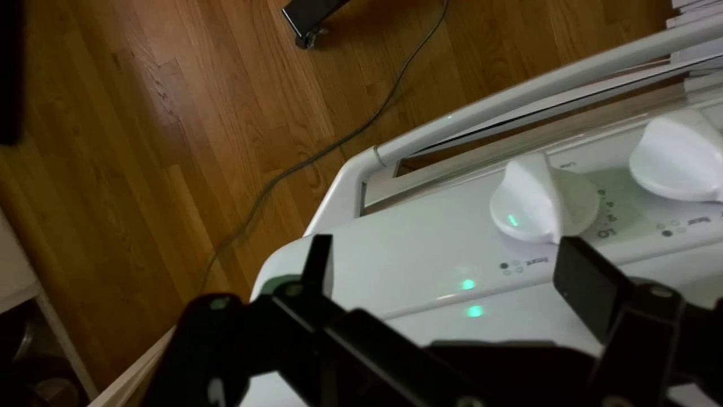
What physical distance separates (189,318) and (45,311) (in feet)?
5.490

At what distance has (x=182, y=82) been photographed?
44.63 inches

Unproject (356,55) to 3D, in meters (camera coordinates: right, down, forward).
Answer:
(-0.022, -0.379, 1.047)

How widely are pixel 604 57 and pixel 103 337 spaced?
163.9 centimetres

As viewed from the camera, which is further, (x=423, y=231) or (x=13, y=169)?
(x=13, y=169)

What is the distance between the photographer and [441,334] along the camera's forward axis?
186mm

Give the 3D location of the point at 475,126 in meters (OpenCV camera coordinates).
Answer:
(0.089, -0.063, 0.333)

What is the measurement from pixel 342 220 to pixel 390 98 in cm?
80.0

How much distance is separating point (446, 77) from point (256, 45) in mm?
497

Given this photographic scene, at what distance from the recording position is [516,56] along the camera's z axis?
3.284ft

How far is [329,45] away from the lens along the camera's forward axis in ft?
3.446

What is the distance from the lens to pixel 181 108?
1154 millimetres

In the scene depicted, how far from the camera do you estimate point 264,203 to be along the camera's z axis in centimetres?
119.1

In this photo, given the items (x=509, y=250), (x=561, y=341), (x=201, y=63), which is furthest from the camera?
(x=201, y=63)

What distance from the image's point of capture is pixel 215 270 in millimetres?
1274

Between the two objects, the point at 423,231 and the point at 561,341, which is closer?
the point at 561,341

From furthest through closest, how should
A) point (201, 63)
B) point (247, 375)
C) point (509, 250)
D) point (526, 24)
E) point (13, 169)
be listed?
1. point (13, 169)
2. point (201, 63)
3. point (526, 24)
4. point (509, 250)
5. point (247, 375)

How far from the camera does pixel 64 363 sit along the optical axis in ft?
4.757

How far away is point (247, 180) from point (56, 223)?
67.5 cm

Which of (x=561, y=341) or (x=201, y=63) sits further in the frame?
(x=201, y=63)

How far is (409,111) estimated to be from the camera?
1.066 m

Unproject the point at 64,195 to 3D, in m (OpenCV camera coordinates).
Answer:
(-0.932, -0.030, 1.287)

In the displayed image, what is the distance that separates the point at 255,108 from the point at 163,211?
43.8cm
